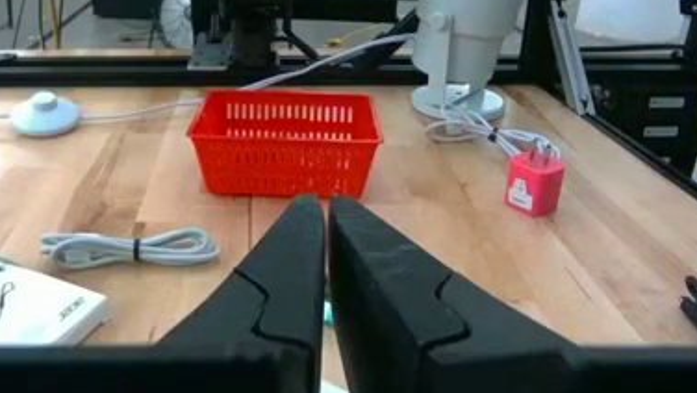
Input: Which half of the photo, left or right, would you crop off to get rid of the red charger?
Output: right
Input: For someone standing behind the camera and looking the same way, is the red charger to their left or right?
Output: right
